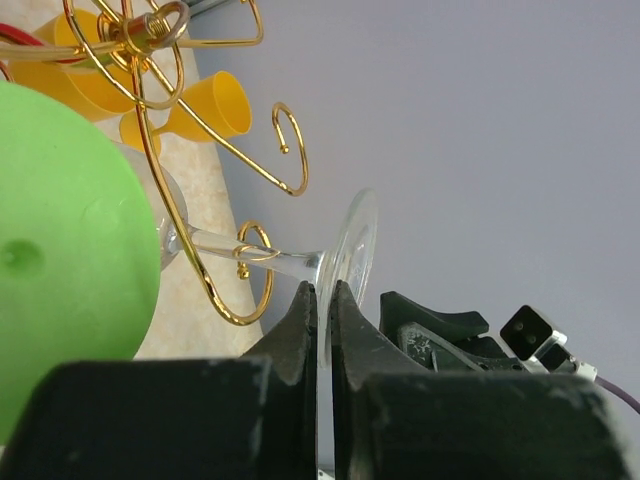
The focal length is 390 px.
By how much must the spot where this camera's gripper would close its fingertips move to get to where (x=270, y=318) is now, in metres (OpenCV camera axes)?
(-0.119, 0.150, 0.698)

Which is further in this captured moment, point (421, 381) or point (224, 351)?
point (224, 351)

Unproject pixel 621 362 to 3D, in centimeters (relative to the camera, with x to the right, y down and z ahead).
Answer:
(48.1, 19.8, 62.7)

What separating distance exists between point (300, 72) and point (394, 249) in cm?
37.3

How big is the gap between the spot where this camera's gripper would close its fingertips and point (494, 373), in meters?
0.116

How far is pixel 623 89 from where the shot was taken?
558 mm

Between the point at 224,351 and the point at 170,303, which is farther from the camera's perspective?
the point at 224,351

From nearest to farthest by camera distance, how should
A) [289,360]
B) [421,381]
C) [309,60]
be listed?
[421,381], [289,360], [309,60]

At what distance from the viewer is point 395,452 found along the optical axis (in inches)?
1.17

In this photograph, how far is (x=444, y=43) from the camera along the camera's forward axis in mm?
634

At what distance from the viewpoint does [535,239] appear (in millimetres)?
636

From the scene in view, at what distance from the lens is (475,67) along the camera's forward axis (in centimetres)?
62.4

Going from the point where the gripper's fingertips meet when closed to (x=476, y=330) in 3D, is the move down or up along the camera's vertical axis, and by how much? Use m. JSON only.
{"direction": "down", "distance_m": 0.062}

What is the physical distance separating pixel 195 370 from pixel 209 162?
2.399 ft

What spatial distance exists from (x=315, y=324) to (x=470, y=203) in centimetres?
61.7

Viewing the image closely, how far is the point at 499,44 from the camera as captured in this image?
0.606m

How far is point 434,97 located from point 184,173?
0.438 metres

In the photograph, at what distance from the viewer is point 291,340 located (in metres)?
0.089

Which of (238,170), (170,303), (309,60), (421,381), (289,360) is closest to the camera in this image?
(421,381)

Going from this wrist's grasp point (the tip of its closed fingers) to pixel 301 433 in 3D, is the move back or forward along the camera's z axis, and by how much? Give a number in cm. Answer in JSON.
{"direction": "back", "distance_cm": 9.1}

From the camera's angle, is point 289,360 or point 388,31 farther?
point 388,31

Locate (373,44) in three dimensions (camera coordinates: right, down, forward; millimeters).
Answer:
(84, -340, 673)

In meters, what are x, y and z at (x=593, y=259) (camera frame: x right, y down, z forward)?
(0.424, 0.030, 0.611)

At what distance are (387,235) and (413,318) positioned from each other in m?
0.416

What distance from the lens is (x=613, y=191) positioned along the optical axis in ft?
1.917

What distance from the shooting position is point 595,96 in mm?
571

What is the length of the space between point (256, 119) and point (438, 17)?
1.219ft
